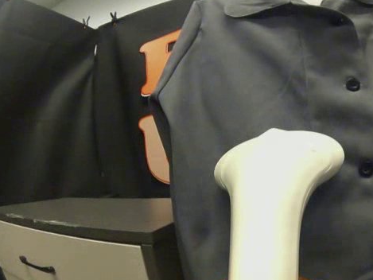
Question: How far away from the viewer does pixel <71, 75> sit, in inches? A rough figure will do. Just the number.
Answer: 45

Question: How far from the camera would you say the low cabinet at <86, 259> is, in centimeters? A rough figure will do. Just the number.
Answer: 31

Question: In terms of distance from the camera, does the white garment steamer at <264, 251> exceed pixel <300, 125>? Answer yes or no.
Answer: No

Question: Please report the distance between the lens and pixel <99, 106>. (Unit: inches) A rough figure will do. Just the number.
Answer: 47

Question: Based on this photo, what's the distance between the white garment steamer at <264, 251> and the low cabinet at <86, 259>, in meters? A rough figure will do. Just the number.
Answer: 0.30

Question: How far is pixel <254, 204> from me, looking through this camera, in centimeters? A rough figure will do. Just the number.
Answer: 13

